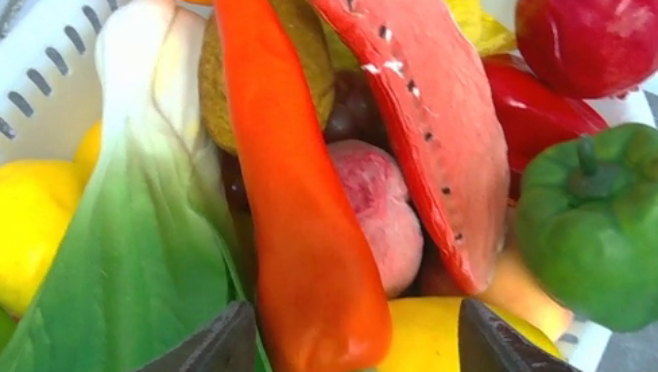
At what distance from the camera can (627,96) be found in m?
0.303

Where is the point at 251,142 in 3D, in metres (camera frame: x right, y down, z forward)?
(-0.024, -0.013, 0.184)

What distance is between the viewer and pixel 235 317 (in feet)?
0.422

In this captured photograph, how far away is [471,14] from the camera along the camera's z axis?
0.321 metres

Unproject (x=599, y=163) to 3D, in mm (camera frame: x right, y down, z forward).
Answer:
(103, -9, 218)

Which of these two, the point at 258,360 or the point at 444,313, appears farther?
the point at 444,313

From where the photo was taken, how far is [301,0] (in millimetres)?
223

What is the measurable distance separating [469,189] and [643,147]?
2.60 inches

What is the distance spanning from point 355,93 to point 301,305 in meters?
0.105

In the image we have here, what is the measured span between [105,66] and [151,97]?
0.033 meters

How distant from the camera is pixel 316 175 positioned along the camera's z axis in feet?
0.598

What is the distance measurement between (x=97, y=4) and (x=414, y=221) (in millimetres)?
162

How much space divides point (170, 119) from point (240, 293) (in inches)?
3.33

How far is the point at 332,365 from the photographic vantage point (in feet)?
0.551

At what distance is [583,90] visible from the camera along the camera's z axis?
10.58 inches

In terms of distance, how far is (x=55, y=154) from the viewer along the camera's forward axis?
26.9 centimetres

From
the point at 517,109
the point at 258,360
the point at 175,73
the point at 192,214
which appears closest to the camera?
the point at 258,360

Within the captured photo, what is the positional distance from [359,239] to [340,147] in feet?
0.197

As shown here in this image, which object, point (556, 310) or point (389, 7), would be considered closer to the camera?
point (389, 7)

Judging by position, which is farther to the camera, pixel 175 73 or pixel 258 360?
pixel 175 73

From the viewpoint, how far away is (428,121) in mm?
226

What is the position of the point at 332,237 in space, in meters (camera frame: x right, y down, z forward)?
(0.001, 0.016, 0.174)

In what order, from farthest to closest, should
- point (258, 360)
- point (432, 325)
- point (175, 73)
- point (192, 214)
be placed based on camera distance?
point (175, 73), point (432, 325), point (192, 214), point (258, 360)
